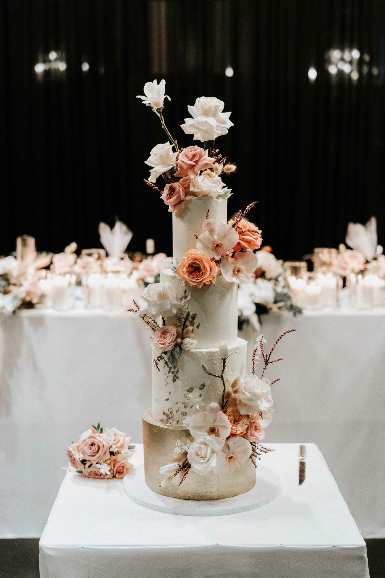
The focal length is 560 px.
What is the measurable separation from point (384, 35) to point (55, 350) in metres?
4.98

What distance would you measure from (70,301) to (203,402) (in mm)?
1577

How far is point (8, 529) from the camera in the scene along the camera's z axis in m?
2.87

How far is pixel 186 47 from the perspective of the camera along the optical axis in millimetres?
5797

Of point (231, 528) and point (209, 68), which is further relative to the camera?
point (209, 68)

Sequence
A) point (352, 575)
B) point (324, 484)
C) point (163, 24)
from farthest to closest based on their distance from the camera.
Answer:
point (163, 24)
point (324, 484)
point (352, 575)

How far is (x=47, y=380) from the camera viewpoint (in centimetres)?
287

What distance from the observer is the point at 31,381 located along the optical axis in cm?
286

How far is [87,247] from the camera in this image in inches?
242

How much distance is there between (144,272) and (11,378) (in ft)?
2.85

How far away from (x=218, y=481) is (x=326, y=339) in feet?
4.90

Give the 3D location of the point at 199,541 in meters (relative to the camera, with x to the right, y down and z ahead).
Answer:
(0.02, 0.60, 1.34)

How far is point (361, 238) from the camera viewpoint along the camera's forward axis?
136 inches

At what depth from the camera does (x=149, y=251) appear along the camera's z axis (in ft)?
11.7

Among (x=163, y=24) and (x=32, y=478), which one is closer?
(x=32, y=478)

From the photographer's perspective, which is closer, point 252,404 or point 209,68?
point 252,404

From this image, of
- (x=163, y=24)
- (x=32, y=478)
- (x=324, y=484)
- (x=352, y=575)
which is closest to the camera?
(x=352, y=575)

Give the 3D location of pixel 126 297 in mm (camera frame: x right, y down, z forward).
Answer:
(-351, 46, 2971)

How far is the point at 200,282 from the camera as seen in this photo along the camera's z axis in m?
1.47

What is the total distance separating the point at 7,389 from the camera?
284 cm

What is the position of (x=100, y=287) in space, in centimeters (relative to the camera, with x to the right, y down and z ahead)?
(-50, -1, 301)

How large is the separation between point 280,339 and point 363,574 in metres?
1.69

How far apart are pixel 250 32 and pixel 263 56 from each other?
0.90ft
